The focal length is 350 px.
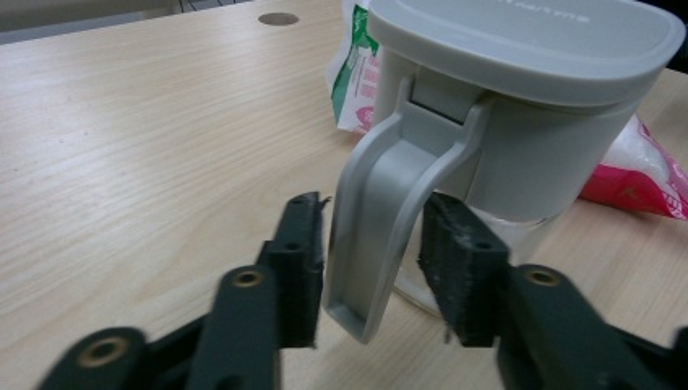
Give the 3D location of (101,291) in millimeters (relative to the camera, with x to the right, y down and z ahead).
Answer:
(-105, 42, 152)

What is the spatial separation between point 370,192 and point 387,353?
81 mm

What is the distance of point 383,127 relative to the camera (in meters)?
0.09

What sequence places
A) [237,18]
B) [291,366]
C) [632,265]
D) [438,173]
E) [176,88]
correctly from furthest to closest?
[237,18]
[176,88]
[632,265]
[291,366]
[438,173]

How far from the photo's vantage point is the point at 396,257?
9.3 centimetres

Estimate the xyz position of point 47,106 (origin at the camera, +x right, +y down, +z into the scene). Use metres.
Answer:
(-0.216, -0.065, 0.254)

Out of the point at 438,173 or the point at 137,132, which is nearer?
the point at 438,173

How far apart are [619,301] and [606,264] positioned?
2.2 centimetres

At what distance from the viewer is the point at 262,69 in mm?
323

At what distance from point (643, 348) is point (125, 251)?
190mm

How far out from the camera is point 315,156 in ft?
0.76

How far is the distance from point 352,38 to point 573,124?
0.18 metres

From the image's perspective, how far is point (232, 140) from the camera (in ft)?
0.78

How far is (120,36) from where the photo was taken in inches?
14.13

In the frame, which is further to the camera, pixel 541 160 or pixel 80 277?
pixel 80 277

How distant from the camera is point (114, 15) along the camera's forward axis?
1338mm

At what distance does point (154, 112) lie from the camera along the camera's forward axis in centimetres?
25.8
